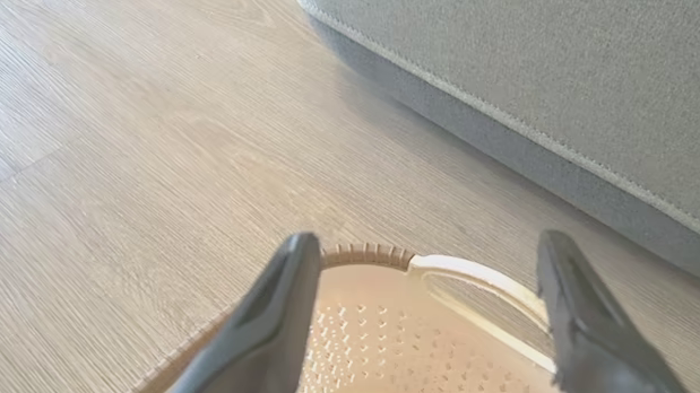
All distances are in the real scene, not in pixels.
The Euclidean distance from the spot at x=143, y=312 to the spot at x=536, y=3 measures 383 mm.
The estimated distance from the spot at x=197, y=221 to the spot at x=430, y=206 is 214 mm.
The spot at x=51, y=70 lies at roughly 684 mm from the camera.
Of the spot at x=143, y=312 and the spot at x=641, y=86, the more remote from the camera is the spot at x=143, y=312.
Seen from the camera, the spot at x=430, y=206 lies at a depth of 538 mm.
Between the spot at x=536, y=3 and the spot at x=491, y=164, the one that lies farther from the camera is the spot at x=491, y=164.
Seen from the camera, the spot at x=197, y=221 lies at a depth of 536 mm.
